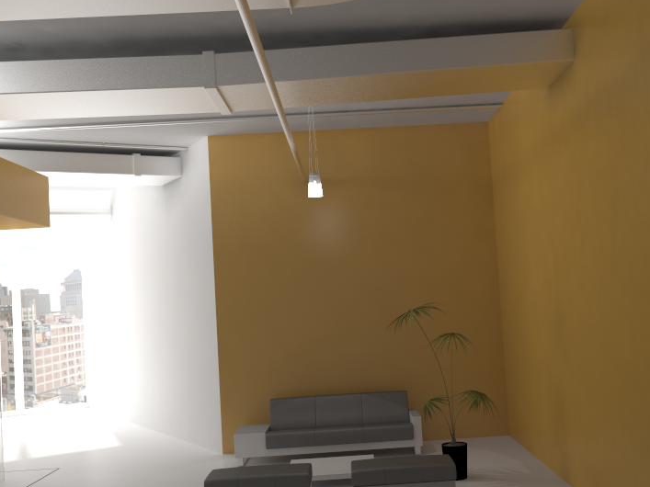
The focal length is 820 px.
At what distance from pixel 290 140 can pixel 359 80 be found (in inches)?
55.1

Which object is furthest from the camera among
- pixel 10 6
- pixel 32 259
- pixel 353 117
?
pixel 32 259

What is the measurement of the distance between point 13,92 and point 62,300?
11771 mm

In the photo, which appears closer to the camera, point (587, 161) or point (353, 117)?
point (587, 161)

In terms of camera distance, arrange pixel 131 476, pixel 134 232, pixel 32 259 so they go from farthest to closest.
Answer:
pixel 32 259 → pixel 134 232 → pixel 131 476

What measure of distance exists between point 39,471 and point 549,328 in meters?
6.99

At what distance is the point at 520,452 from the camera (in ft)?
33.1

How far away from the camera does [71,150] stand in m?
12.3

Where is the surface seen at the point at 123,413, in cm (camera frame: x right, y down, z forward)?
(-387, 328, 1596)

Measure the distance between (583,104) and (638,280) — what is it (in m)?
1.89

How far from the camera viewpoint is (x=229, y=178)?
38.5ft

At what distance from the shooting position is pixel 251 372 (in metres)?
11.5

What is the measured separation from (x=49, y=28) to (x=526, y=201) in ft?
18.0

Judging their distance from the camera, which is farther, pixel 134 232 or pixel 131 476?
pixel 134 232

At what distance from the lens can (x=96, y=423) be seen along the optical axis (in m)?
15.8

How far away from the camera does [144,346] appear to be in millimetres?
14663

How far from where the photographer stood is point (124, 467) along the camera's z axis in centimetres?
1100

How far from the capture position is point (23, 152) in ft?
38.4

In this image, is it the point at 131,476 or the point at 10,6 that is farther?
the point at 131,476

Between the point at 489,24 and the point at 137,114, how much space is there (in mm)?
3575

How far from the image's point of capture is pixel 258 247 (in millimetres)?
11651

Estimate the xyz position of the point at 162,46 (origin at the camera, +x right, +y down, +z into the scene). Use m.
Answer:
(-1.51, -1.84, 7.74)

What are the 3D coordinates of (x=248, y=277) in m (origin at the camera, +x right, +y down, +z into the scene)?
(-1.07, 0.48, 11.63)
